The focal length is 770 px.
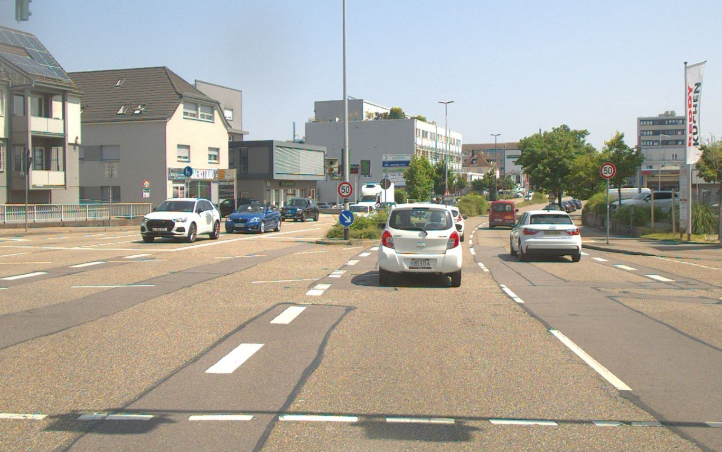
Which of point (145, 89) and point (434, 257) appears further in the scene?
point (145, 89)

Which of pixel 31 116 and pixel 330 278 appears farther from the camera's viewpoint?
pixel 31 116

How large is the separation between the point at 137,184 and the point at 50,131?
597 inches

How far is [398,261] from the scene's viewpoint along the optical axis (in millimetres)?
14047

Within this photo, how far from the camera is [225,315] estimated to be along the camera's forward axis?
34.6 feet

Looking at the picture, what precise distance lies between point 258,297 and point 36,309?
3.32 meters

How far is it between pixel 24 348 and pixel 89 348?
626 mm

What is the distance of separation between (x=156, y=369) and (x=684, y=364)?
5130 mm

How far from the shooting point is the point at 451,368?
7378 millimetres

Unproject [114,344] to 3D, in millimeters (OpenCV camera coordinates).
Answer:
(-2683, 1226, 8488)

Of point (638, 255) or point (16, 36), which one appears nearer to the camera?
point (638, 255)

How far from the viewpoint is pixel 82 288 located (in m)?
13.6

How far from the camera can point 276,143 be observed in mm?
77336

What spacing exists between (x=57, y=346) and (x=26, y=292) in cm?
523

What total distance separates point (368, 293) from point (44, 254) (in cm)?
1264

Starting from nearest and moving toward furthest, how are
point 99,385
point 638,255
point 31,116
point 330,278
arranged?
point 99,385 → point 330,278 → point 638,255 → point 31,116

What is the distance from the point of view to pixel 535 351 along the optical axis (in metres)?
8.29

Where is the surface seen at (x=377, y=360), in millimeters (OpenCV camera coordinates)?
(167, 1270, 7627)

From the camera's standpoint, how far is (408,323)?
399 inches

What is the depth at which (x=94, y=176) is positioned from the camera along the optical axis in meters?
64.2

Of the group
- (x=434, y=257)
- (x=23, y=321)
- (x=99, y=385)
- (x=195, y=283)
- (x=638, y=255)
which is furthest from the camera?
(x=638, y=255)

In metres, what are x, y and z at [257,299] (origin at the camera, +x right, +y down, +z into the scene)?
(-1.65, 1.12, 12.40)

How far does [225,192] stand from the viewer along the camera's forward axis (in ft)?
200
